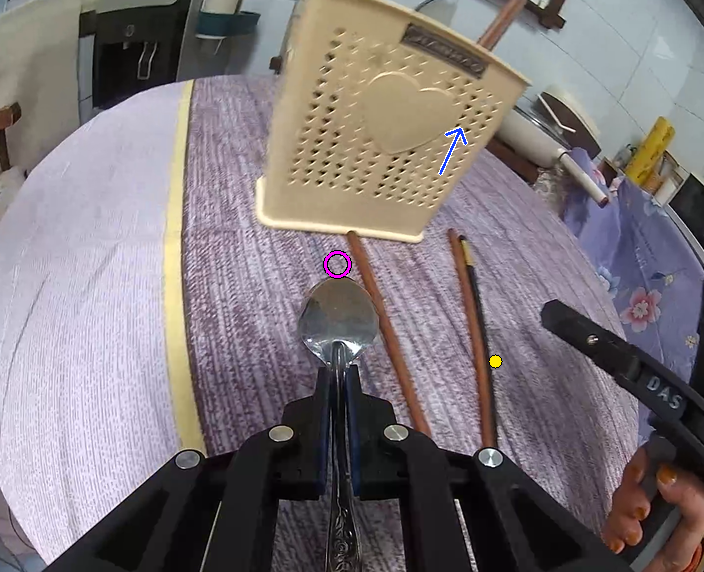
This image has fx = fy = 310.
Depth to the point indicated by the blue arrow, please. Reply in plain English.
Maybe 158 mm.
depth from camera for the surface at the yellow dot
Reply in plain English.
The surface at the yellow dot sits about 190 mm away.
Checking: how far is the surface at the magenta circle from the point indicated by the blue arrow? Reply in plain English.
116 mm
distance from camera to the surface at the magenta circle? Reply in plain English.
That's 193 mm.
